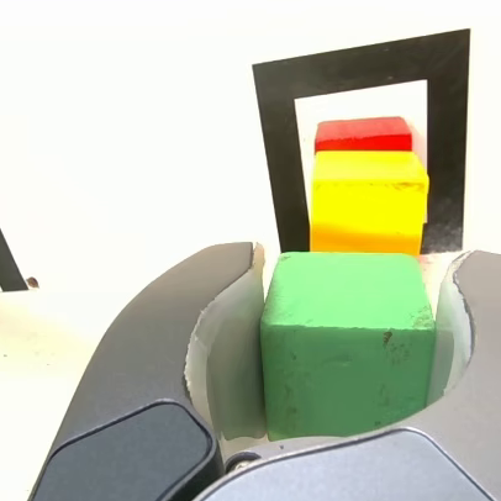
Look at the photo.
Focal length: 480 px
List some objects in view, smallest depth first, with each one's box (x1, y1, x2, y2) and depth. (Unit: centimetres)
1. yellow cube: [310, 151, 428, 255]; 16.8 cm
2. red cube: [315, 117, 412, 152]; 20.1 cm

